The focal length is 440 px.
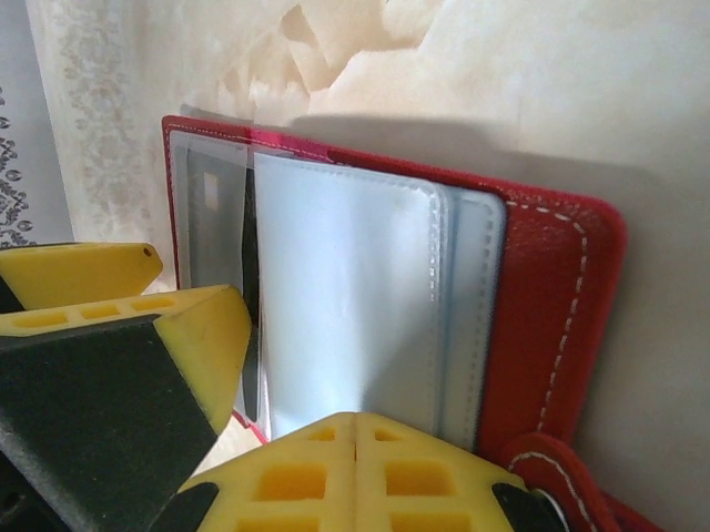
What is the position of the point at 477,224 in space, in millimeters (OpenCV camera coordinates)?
(18, -7, 66)

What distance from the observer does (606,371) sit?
0.06 m

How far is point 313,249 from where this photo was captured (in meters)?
0.10

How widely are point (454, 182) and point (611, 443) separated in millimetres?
45

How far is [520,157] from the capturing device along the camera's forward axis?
0.06 meters

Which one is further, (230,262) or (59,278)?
(59,278)

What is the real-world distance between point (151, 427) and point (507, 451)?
0.07 m

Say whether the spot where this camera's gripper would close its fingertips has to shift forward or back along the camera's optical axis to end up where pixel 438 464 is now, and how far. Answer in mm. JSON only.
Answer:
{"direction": "back", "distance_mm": 24}

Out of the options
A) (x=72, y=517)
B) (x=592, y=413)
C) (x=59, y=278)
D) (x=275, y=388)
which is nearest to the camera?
(x=592, y=413)

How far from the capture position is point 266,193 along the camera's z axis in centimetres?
10.6

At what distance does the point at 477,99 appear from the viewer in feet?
0.22

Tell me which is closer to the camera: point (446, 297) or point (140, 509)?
point (446, 297)

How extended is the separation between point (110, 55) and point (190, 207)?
0.462 ft

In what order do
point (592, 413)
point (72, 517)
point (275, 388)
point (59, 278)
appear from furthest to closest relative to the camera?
point (59, 278) → point (275, 388) → point (72, 517) → point (592, 413)

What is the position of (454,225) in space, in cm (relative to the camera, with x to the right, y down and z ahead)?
(1.6, -0.7, 6.9)

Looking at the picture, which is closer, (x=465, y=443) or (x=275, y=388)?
(x=465, y=443)

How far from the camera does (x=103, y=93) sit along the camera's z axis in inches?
10.20

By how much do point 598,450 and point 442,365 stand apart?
0.03 meters

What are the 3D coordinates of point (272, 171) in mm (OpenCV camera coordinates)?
(-19, -23, 102)

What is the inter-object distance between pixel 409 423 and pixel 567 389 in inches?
1.31

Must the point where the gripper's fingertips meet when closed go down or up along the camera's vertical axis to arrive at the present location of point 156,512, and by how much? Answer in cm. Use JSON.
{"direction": "down", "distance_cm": 2.1}

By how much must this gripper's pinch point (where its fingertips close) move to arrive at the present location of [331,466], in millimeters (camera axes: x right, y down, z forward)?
(-4, -4, -25)

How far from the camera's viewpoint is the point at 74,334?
3.37 inches

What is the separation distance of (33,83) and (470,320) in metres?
0.63

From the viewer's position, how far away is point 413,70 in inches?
3.02

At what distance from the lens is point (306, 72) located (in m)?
0.10

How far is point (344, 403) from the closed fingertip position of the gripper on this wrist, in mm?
8
